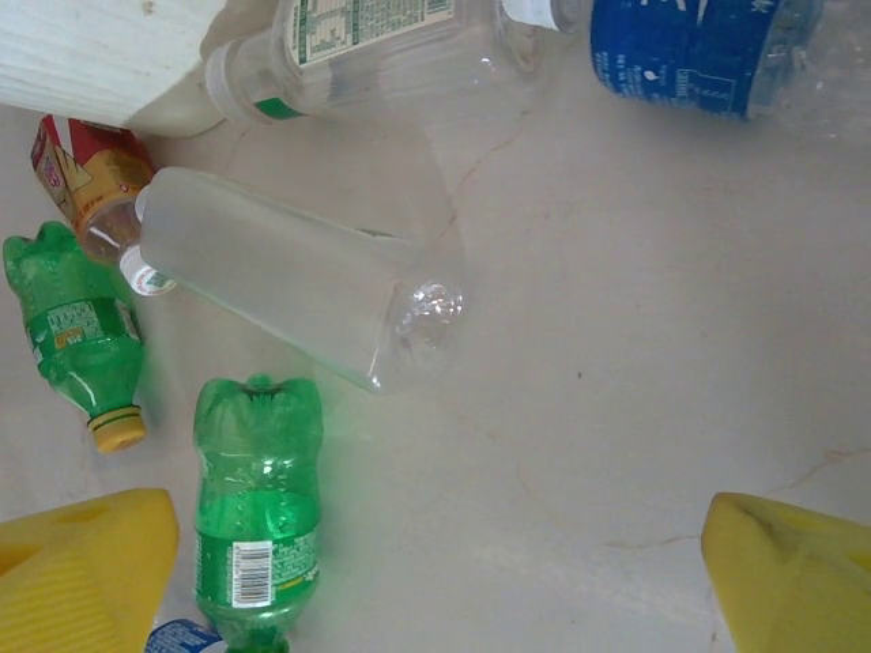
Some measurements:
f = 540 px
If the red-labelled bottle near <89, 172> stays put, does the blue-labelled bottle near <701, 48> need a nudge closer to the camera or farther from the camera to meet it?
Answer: farther
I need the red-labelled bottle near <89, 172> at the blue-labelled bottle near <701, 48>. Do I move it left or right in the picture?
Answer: right
